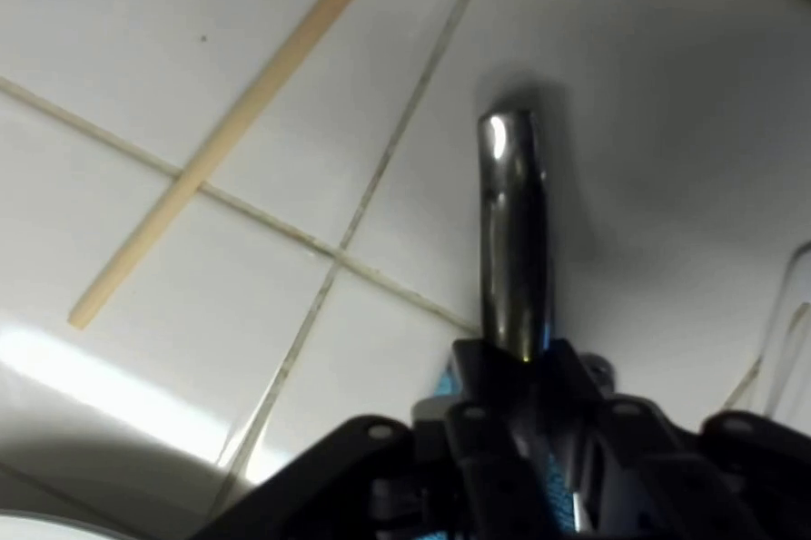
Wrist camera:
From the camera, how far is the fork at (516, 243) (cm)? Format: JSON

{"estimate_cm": 16}

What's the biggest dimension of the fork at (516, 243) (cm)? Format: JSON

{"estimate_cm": 6}

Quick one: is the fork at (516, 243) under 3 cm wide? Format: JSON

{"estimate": true}

